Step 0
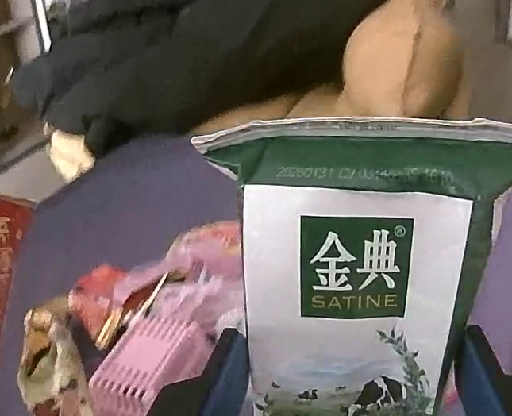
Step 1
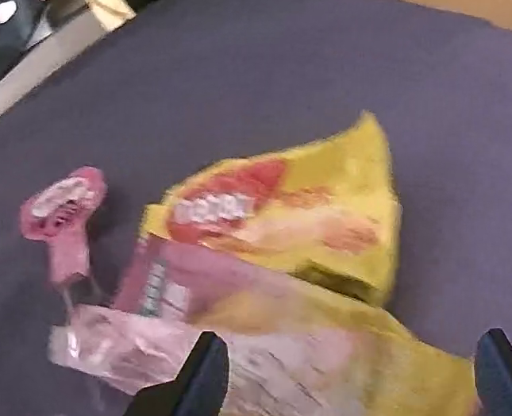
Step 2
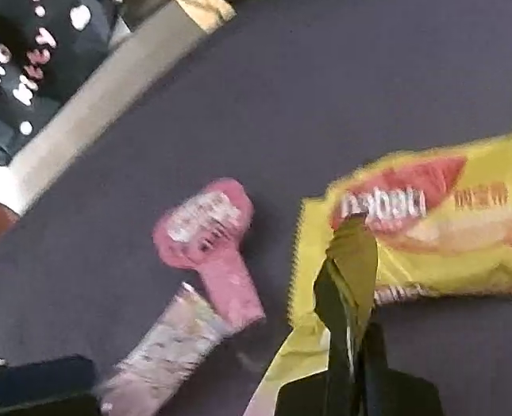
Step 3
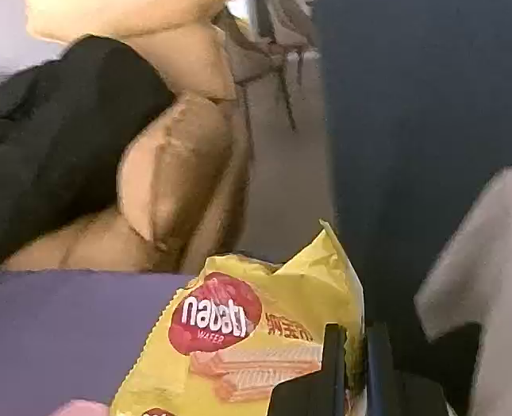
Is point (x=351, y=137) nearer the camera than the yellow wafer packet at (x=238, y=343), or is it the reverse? The yellow wafer packet at (x=238, y=343)
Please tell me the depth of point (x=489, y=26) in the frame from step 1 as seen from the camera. About 28.5 cm
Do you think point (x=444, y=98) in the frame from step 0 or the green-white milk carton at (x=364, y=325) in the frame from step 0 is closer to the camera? The green-white milk carton at (x=364, y=325) in the frame from step 0
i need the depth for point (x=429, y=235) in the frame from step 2 About 17.7 cm
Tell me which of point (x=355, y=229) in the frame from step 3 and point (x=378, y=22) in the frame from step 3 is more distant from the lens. Point (x=355, y=229) in the frame from step 3
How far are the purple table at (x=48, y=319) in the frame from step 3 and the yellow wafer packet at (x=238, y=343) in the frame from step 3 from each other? About 46.9 cm
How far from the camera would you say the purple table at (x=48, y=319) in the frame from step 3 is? About 53.1 cm
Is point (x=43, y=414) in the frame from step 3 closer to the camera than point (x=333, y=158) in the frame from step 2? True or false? False
